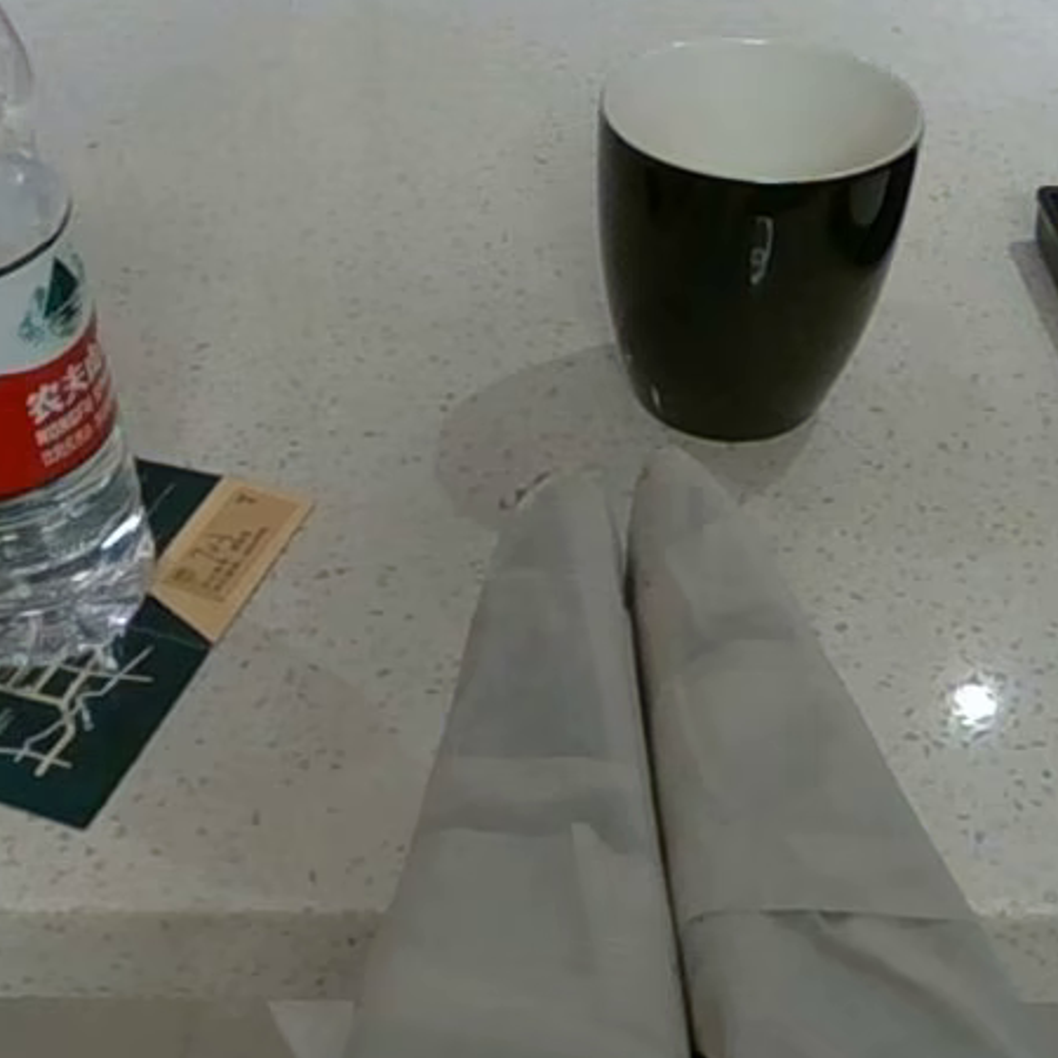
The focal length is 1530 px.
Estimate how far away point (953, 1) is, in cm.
74.3
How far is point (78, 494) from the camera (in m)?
0.374
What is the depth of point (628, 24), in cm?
72.3
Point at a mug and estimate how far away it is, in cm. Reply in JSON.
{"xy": [765, 130], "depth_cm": 47.8}
